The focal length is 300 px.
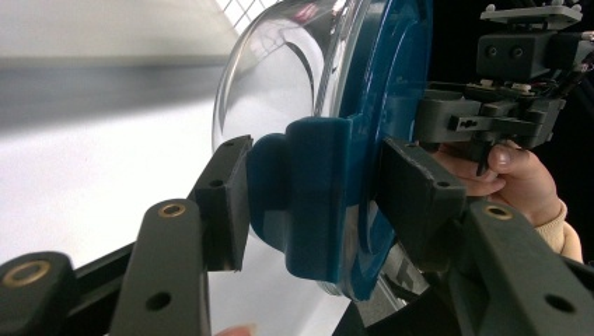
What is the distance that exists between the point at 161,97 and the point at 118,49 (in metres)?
0.05

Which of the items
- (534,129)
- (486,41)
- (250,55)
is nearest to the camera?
(250,55)

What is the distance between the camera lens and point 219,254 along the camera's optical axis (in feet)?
0.27

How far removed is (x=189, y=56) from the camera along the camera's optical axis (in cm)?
30.0

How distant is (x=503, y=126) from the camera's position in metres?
0.18

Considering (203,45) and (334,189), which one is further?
(203,45)

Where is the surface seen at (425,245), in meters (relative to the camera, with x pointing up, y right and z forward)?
(-0.021, 0.035, 0.083)

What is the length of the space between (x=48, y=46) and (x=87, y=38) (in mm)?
30

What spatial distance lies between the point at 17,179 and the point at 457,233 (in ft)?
0.72

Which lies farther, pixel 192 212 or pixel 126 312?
pixel 192 212

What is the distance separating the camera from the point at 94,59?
22.7 cm

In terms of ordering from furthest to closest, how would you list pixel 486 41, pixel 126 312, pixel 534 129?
1. pixel 486 41
2. pixel 534 129
3. pixel 126 312

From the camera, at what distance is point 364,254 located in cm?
12.8

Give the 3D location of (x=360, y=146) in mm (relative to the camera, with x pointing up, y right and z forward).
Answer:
(7, 21, 100)

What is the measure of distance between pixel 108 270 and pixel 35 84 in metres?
0.20

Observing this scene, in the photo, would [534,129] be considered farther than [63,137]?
No

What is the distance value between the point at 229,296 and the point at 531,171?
251mm

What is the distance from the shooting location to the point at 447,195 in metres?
0.08

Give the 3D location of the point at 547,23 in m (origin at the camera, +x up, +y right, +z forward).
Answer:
(0.102, 0.177, 0.212)

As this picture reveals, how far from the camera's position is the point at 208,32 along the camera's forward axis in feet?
1.11

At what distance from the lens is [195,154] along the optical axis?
261 millimetres

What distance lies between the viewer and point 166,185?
0.23m

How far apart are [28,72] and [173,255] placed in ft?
0.73
